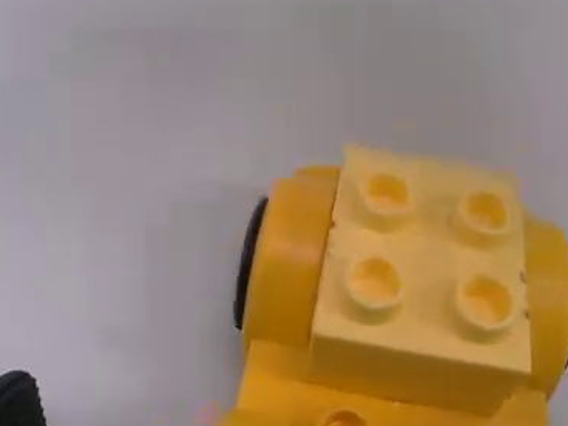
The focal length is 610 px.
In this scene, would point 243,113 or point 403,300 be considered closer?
point 403,300

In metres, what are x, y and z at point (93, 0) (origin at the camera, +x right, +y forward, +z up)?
(-0.059, 0.187, 0.066)

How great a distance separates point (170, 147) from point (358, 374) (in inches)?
3.31

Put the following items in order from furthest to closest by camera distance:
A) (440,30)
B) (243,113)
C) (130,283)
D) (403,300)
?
(440,30), (243,113), (130,283), (403,300)

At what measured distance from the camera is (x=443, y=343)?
8.4cm

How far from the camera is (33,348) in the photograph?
123 mm

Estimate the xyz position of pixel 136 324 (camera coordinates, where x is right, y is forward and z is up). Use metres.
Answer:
(-0.030, 0.126, -0.023)

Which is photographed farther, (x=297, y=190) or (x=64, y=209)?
(x=64, y=209)

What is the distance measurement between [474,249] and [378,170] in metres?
0.02

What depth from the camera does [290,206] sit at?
10.5 centimetres

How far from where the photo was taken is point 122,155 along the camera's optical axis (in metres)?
0.15

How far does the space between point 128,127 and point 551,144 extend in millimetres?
114

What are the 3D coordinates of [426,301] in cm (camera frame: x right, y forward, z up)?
(2.1, 8.8, -1.3)

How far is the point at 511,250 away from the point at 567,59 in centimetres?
11.8

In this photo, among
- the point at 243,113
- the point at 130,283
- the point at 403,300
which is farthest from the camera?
the point at 243,113

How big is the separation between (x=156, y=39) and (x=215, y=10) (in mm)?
22

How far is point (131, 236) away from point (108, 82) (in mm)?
52

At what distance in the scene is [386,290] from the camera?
0.09 meters

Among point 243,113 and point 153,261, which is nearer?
point 153,261

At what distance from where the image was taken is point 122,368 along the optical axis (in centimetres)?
12.1

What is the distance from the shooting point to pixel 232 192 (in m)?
0.15

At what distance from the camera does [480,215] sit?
9.8 centimetres

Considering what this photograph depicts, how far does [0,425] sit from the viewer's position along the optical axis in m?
0.09
